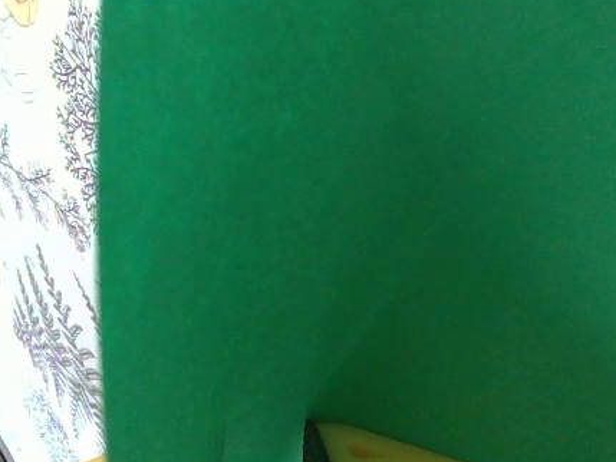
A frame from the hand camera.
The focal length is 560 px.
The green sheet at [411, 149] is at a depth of 6cm.
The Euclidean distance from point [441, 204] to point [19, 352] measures 25cm.
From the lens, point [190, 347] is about 7cm away.
